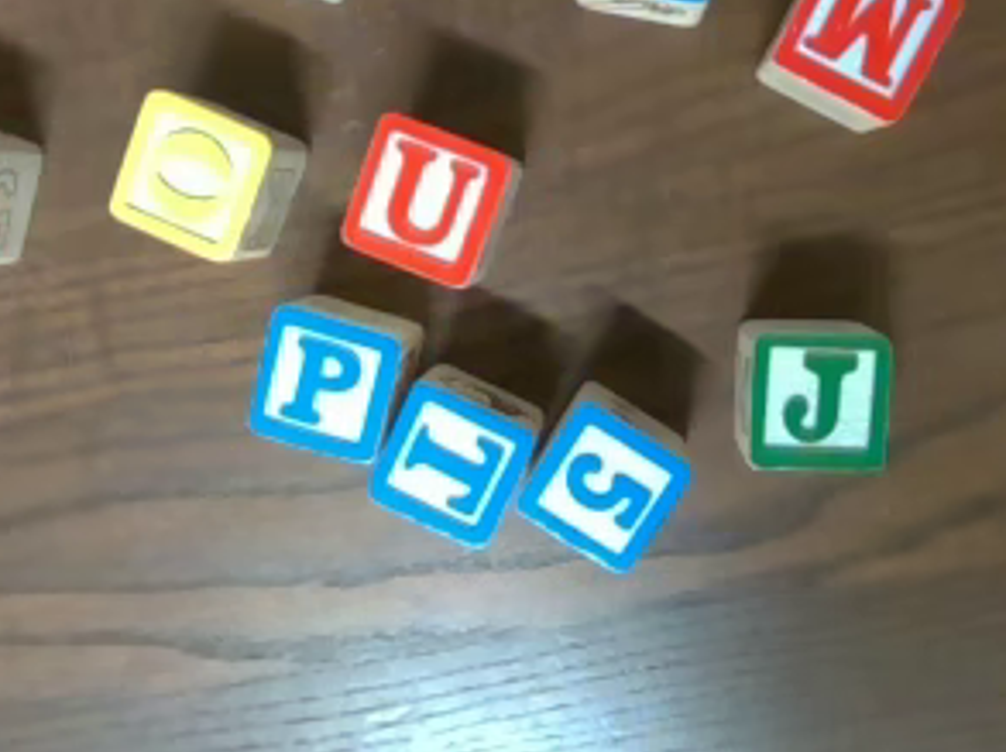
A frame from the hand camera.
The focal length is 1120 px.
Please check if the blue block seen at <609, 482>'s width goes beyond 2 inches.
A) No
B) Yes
A
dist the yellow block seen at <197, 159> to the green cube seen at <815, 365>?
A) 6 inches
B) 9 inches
A
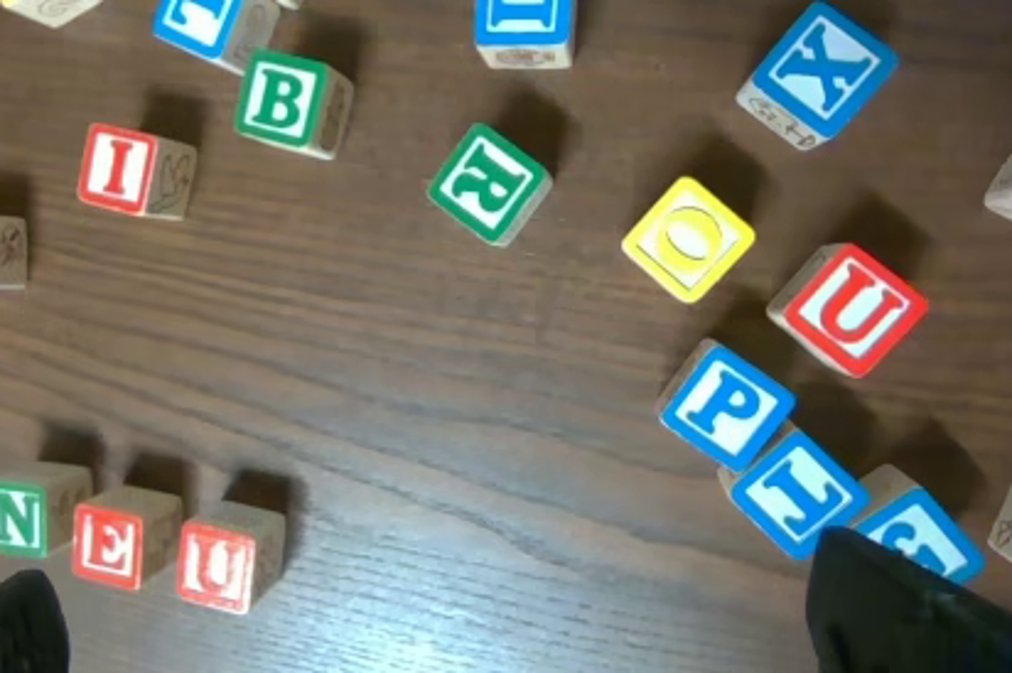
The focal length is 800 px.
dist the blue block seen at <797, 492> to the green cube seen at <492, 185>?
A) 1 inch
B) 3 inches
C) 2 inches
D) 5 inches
D
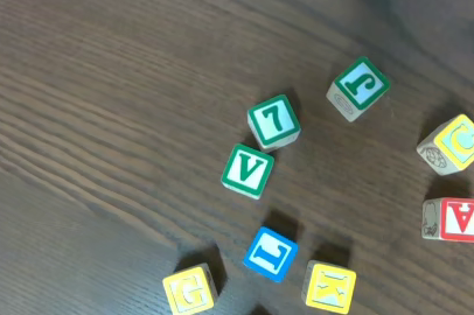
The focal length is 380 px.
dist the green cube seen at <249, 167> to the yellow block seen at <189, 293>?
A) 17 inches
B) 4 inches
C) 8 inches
B
